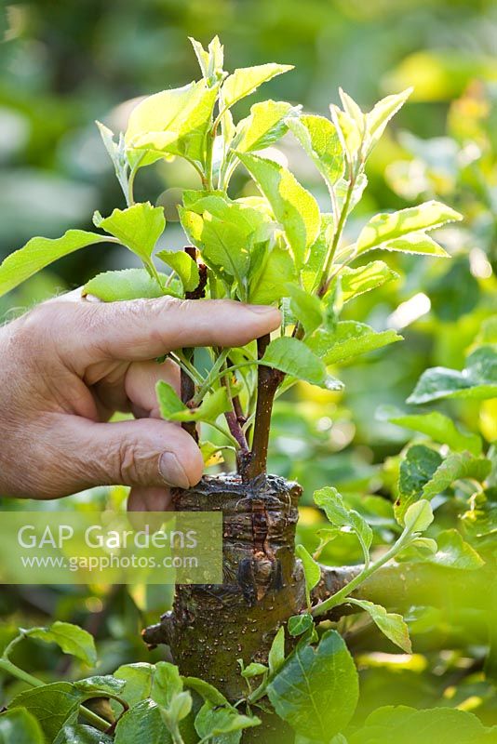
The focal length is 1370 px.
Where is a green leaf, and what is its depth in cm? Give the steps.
Pixel: (287, 203)
Opposite edges: (256, 155), (311, 245)
Apparent span = sqrt((311 - 256)**2 + (245 - 155)**2) = 105 px
True span ~ 4.3 cm
Depth = focal length * true span / apparent span = 1370 * 4.3 / 105 = 56.1 cm
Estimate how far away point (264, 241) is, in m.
0.557
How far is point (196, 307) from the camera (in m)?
0.576
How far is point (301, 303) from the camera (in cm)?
53.9
